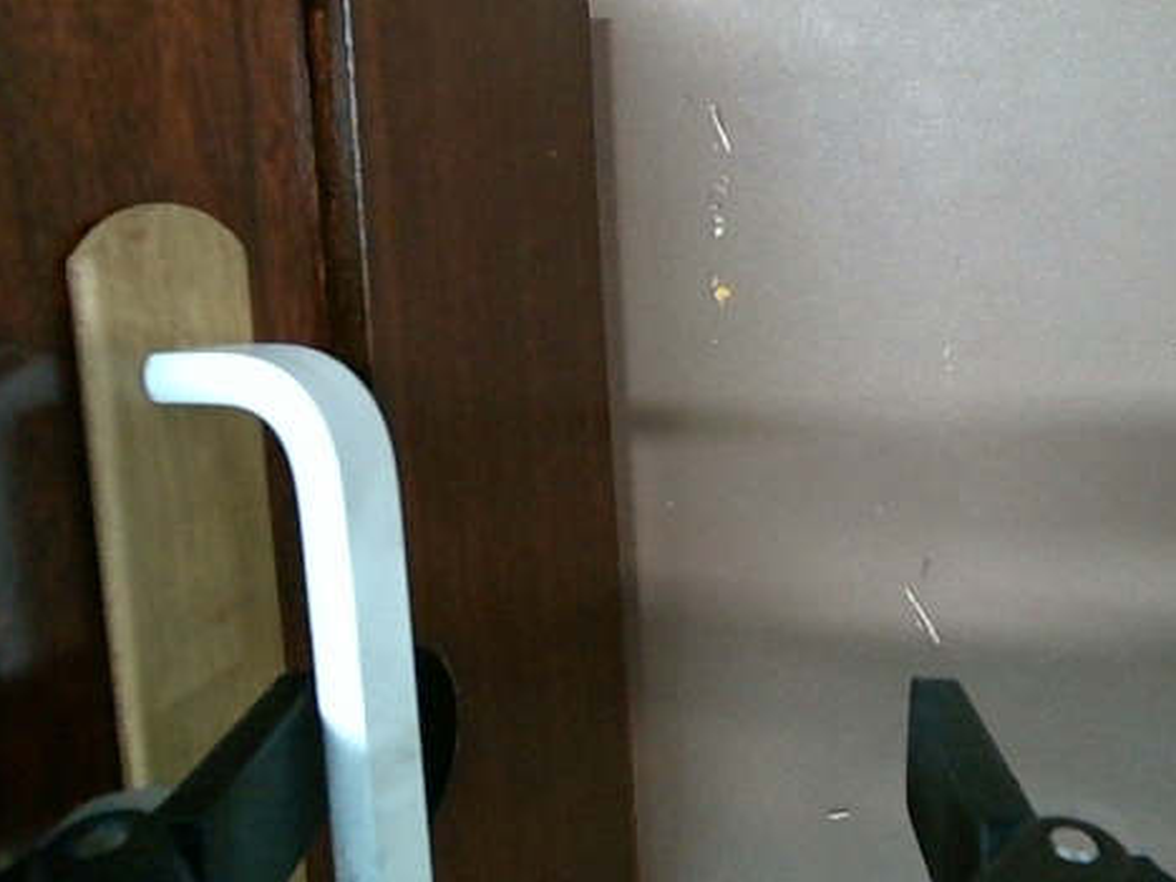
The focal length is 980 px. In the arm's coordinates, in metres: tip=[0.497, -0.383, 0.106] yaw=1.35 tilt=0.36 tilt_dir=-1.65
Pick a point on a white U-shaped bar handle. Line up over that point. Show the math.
White U-shaped bar handle: pixel (316, 406)
Spot straight below the gripper: (792, 500)
Offset right in the image ≈ -0.025 m
Offset up in the image ≈ 0.058 m
Image right, in the arm's axes = (cos(yaw), sin(yaw)) = (cos(1.35), sin(1.35)) = (0.219, 0.976)
Image up, in the arm's axes = (-sin(yaw), cos(yaw)) = (-0.976, 0.219)
Move = offset right × image right + offset up × image up = -0.025 × (0.219, 0.976) + 0.058 × (-0.976, 0.219) = (-0.062, -0.012) m
New position = tip + move = (0.497, -0.383) + (-0.062, -0.012) = (0.435, -0.395) m
Length of the move = √((-0.062)² + (-0.012)²) = 0.063 m
Already lined up (within 0.02 m)? 0.063 ≥ 0.02, so no
